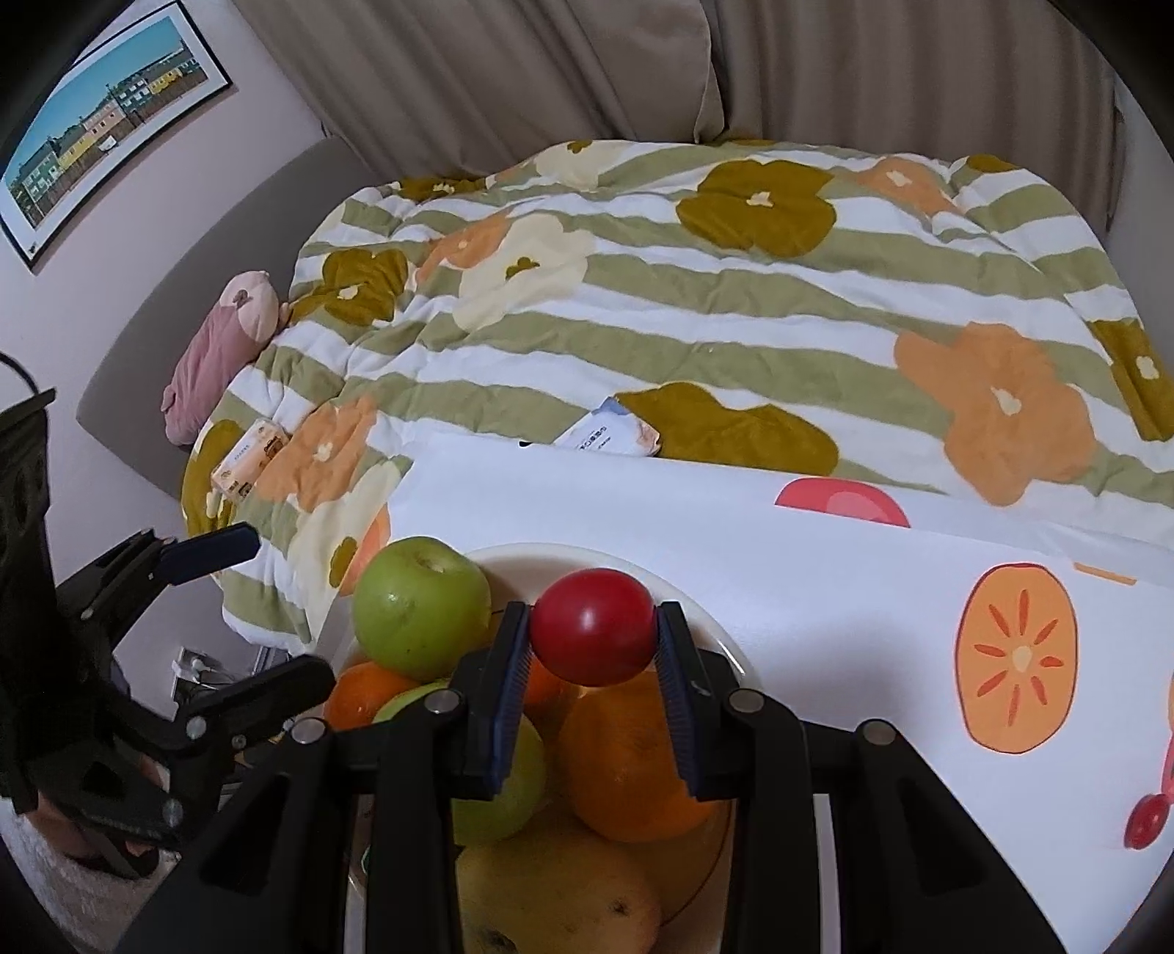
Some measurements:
Operator: Which way in the image, up or down, should the robot move the pink soft toy to put it at the red tomato at column 593, row 624?
Robot: down
Operator: Should the pink soft toy go left or right if it is to be horizontally centred in this photo?
Robot: right
Operator: is the red tomato at column 593, row 624 too wide for a gripper opening of 80 mm? Answer yes or no.
Robot: no
Operator: Toward the pink soft toy: does the red tomato at column 593, row 624 go closer to the camera or farther from the camera?
Robot: farther
Operator: If the pink soft toy stays put, which way does the bowl at column 519, row 571 go to reach it, right or left?
Robot: left
Operator: If the red tomato at column 593, row 624 stays put, which way does the pink soft toy go to reach it, right or left?
Robot: right
